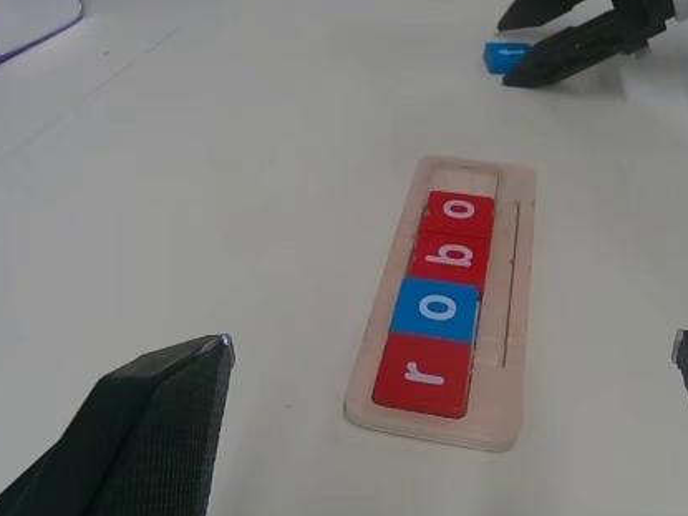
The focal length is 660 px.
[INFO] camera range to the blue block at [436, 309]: 22.1 centimeters.
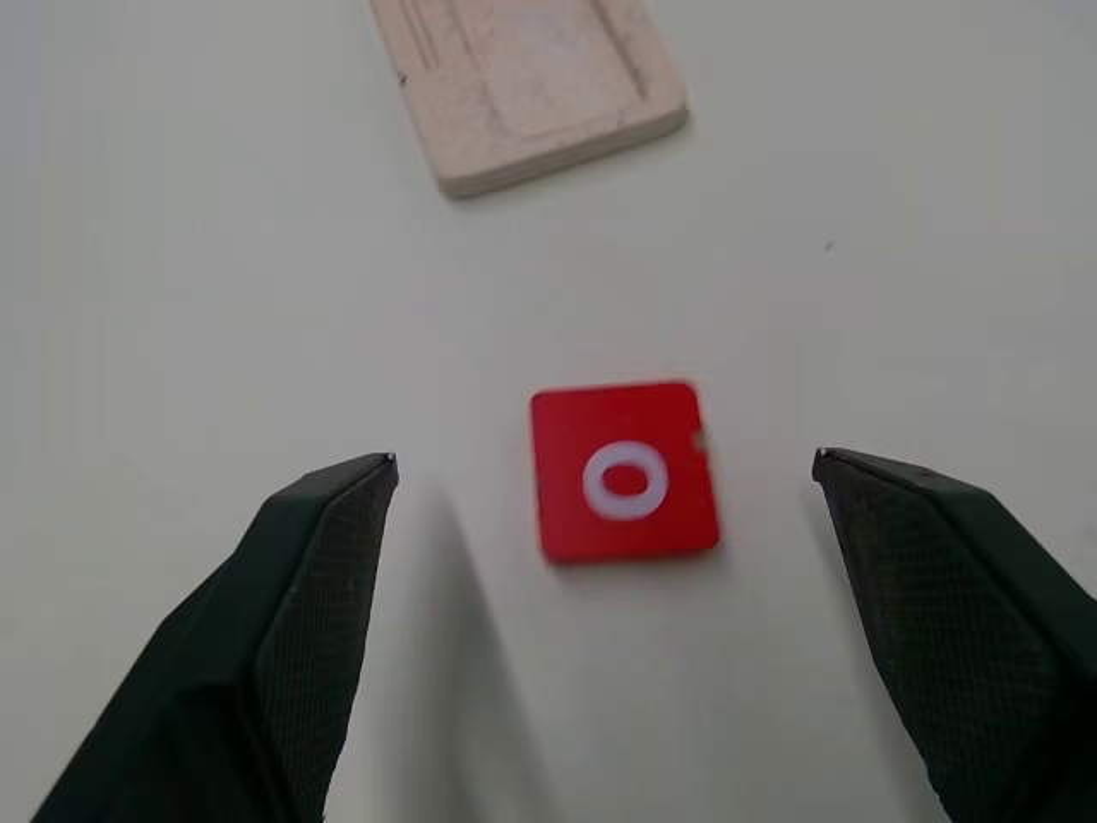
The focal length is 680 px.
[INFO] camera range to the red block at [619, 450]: 12.2 centimeters.
